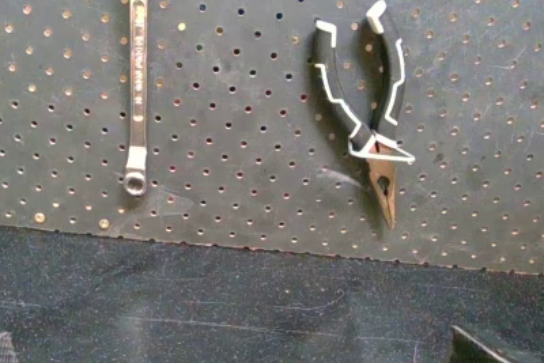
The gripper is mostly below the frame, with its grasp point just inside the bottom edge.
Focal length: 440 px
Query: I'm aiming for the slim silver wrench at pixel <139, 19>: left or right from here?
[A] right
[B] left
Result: B
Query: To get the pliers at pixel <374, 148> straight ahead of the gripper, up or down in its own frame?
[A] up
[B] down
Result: B
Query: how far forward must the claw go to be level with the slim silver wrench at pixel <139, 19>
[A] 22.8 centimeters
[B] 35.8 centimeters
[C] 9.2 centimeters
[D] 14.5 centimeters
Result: A
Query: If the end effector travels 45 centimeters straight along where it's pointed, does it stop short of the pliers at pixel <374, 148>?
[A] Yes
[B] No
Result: B
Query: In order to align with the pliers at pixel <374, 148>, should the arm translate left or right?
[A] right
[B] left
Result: A
